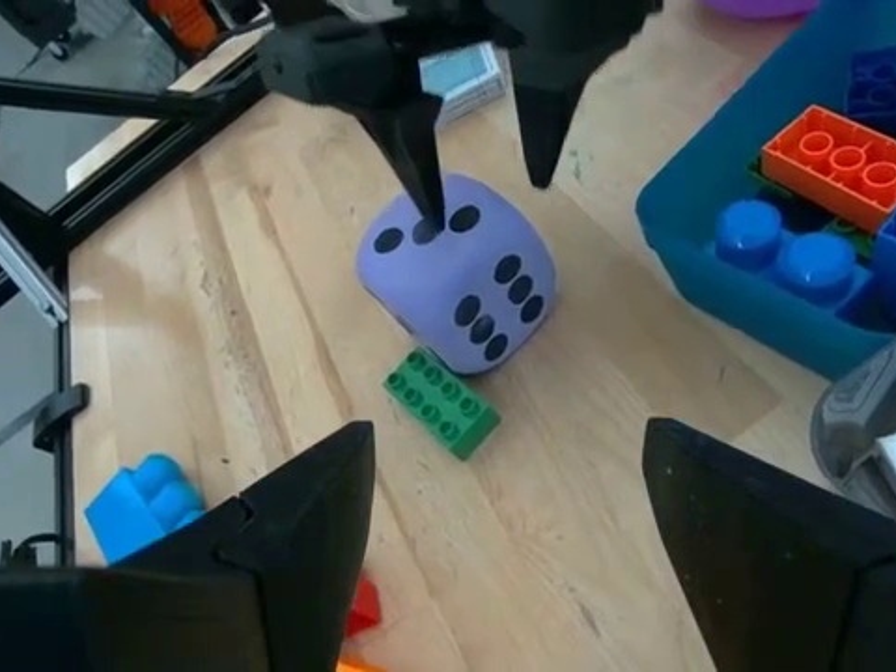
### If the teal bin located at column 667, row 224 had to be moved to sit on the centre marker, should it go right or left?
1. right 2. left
2

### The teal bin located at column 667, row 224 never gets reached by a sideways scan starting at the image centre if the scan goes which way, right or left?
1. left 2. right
1

